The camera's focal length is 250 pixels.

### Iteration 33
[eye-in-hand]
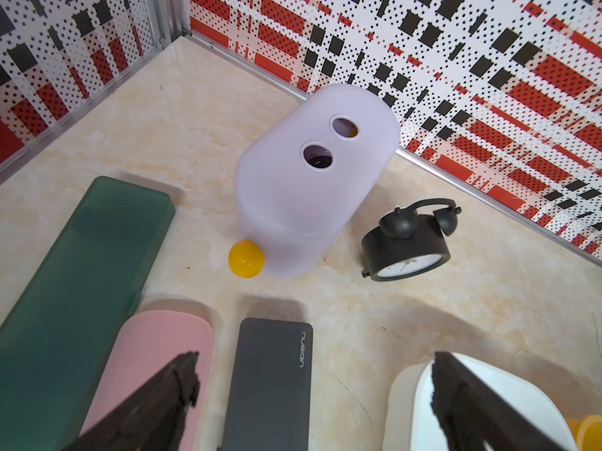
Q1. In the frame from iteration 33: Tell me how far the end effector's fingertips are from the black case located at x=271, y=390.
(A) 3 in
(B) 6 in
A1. B


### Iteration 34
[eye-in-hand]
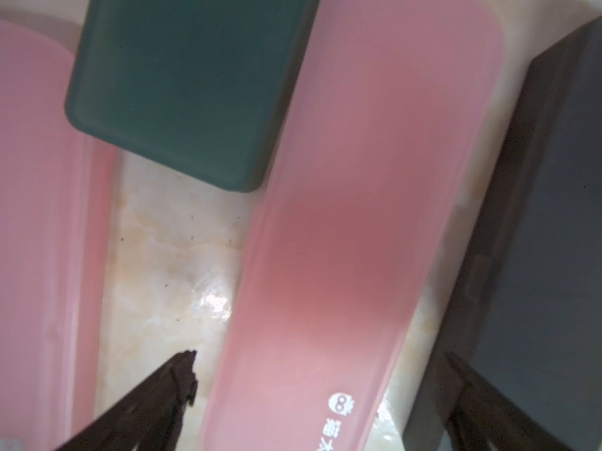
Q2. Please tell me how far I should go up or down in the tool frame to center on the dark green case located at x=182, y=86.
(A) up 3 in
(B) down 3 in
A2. A


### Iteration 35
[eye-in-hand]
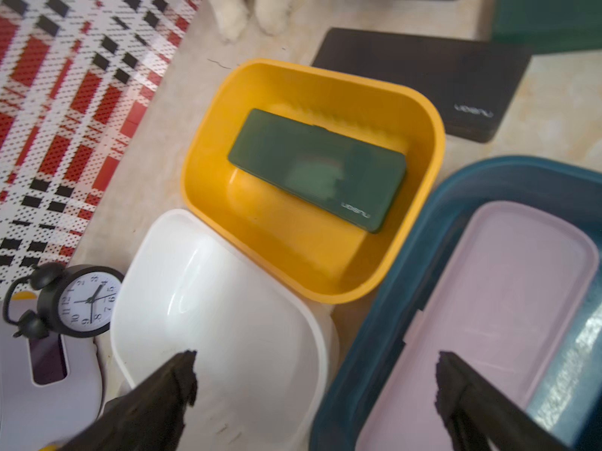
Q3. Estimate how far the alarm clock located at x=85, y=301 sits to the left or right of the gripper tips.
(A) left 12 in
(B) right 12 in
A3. A

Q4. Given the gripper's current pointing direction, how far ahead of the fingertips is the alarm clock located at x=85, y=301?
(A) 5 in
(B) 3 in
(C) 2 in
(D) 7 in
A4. D


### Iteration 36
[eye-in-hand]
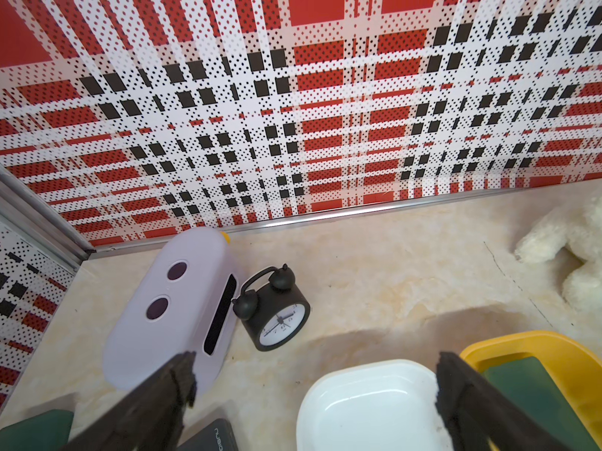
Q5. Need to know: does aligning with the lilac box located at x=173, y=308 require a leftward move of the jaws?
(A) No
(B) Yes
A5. B


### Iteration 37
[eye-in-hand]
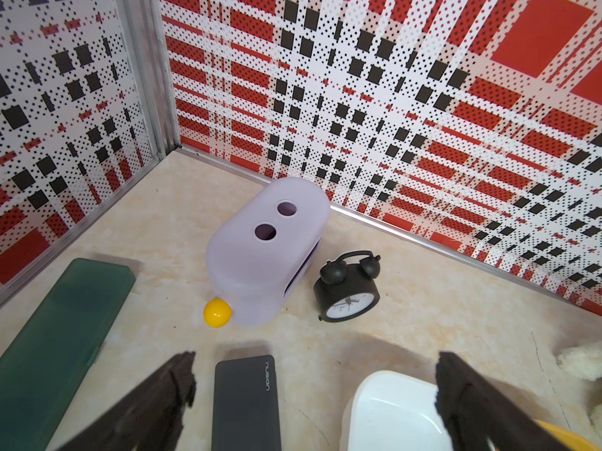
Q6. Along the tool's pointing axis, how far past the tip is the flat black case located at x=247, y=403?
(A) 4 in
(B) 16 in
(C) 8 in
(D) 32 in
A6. A

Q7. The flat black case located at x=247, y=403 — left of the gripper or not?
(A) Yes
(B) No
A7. A


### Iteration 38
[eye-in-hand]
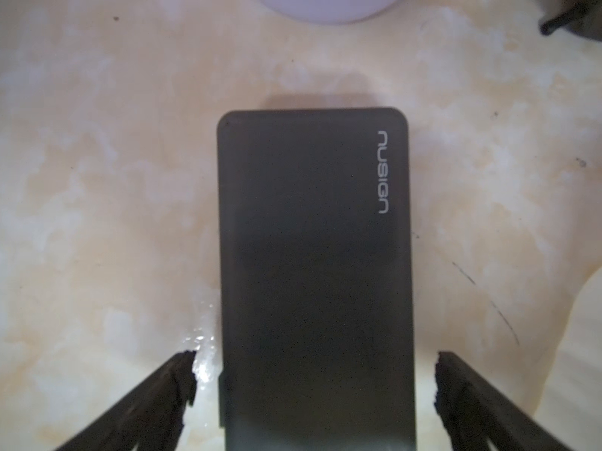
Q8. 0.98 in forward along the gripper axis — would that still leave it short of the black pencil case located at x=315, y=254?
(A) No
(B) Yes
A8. A

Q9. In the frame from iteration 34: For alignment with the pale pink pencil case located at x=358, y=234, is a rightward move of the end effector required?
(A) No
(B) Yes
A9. B

